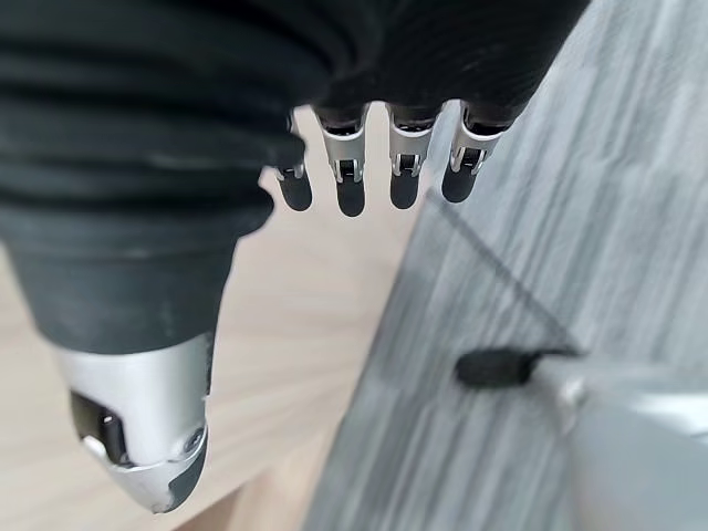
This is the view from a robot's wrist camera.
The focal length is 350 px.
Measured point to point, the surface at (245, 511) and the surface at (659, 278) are 0.767 meters apart.
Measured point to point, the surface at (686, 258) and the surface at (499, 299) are 0.270 meters apart.
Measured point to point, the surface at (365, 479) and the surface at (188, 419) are 0.632 meters apart.
